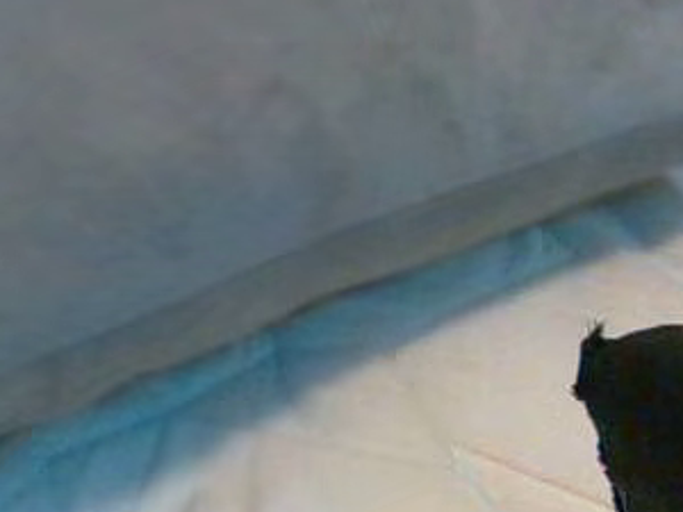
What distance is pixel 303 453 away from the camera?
26.5 cm

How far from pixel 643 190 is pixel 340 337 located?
0.131 metres

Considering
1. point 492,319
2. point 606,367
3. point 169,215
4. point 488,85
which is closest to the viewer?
point 606,367

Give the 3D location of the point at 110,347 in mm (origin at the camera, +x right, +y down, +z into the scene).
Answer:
(-54, 21, 210)

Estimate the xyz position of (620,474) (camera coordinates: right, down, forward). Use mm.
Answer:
(28, 23, 99)

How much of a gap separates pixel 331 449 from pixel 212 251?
3.45 inches

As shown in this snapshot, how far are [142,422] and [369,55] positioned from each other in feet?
0.411

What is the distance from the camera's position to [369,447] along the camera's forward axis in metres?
0.268

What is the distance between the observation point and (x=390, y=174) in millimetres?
227

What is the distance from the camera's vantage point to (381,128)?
0.224 meters

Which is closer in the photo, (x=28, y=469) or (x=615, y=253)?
(x=28, y=469)

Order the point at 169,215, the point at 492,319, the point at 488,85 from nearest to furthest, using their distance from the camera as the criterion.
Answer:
the point at 169,215, the point at 488,85, the point at 492,319

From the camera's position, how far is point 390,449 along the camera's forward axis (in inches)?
10.58

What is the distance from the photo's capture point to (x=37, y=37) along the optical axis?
19.2cm

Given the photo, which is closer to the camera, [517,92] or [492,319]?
[517,92]

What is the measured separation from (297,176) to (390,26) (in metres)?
0.046

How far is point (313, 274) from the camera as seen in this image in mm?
244

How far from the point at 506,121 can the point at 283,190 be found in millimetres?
67

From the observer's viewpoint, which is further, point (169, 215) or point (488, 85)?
point (488, 85)

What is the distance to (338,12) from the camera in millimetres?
222

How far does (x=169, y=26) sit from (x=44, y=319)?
2.78 inches

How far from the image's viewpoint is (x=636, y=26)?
0.266 metres

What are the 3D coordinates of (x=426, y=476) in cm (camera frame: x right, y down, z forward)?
(2.3, 6.3, 26.4)
